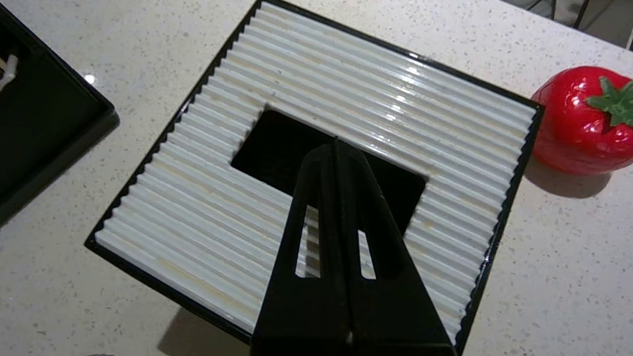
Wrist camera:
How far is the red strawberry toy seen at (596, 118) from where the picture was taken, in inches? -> Around 10.3 inches.
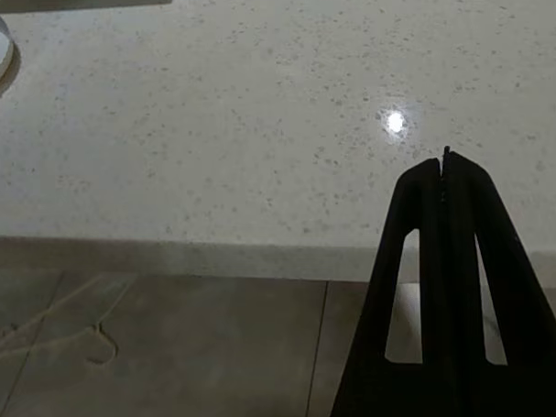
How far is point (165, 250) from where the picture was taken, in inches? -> Around 12.8 inches.
